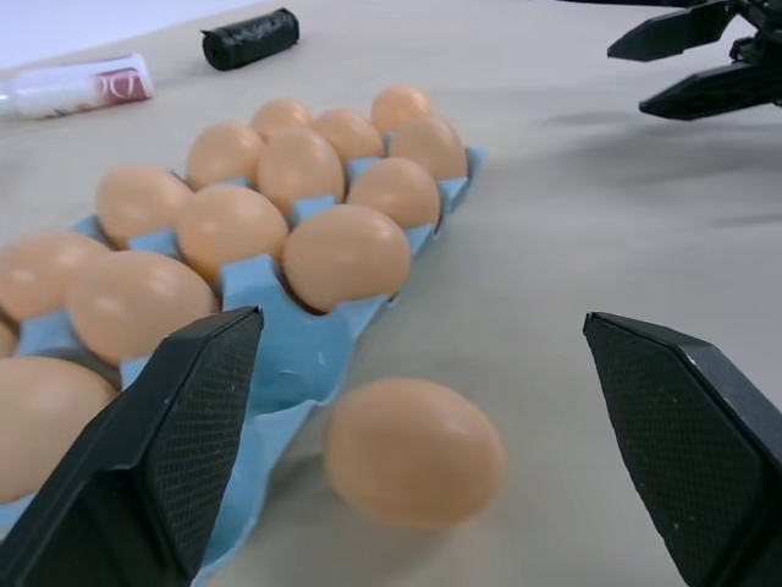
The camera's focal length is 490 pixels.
From the camera, how far is the egg?

4.8 inches

Would you mind estimating how wide the egg is?

1.9 inches

